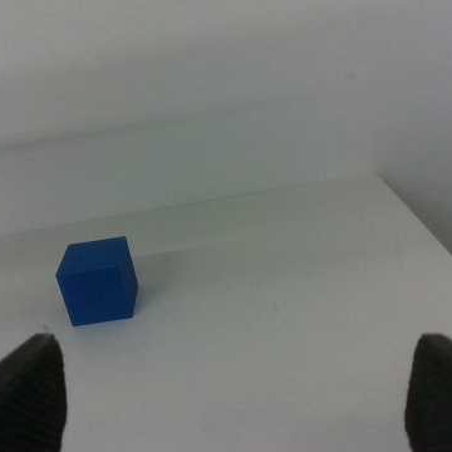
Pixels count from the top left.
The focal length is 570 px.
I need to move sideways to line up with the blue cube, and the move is 9 centimetres left.
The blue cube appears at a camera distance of 44 centimetres.
